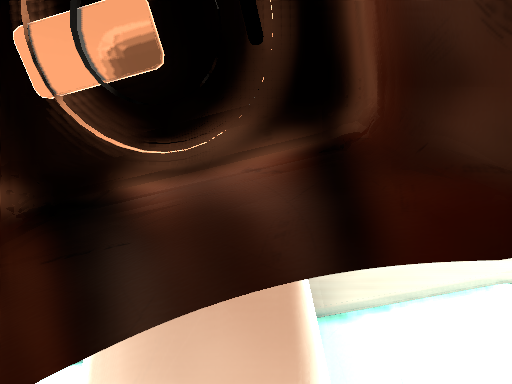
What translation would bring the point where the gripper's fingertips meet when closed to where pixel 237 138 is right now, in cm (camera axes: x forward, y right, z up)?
(-9.6, 0.4, -2.2)

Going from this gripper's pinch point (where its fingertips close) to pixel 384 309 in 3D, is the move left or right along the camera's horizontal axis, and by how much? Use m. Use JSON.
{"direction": "right", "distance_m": 0.031}

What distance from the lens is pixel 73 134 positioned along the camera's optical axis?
0.062m

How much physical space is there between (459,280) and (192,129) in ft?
0.183

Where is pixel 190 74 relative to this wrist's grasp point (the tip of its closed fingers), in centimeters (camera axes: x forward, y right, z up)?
(-9.8, -0.4, -1.1)

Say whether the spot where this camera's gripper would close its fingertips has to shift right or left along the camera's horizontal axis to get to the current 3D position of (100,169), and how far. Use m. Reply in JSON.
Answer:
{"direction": "left", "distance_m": 0.021}

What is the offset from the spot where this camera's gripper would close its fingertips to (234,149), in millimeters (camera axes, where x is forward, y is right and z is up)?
(-96, 4, -24)

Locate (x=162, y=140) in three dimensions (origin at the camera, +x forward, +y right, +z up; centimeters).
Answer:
(6.2, -1.7, 0.9)

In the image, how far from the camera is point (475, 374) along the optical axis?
0.051 m

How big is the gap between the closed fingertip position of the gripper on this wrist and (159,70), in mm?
99

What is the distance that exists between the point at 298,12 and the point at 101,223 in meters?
0.044

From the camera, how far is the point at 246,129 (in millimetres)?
60

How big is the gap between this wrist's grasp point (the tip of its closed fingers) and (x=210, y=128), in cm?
9.7

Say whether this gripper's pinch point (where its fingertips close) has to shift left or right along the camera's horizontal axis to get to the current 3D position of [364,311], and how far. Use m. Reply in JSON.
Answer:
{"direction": "right", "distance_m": 0.028}

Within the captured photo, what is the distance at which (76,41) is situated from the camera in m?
0.055

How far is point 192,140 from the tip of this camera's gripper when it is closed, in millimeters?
97

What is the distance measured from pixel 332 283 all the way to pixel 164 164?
4.0 centimetres
